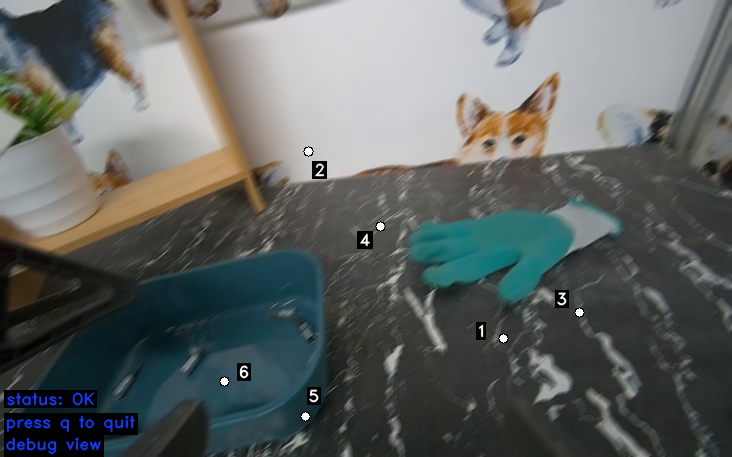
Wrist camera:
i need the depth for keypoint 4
approximately 44.7 centimetres
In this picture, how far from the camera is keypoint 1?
approximately 28.5 centimetres
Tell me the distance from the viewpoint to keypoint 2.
approximately 60.3 centimetres
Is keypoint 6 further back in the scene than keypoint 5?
yes
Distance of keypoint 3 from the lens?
approximately 29.3 centimetres
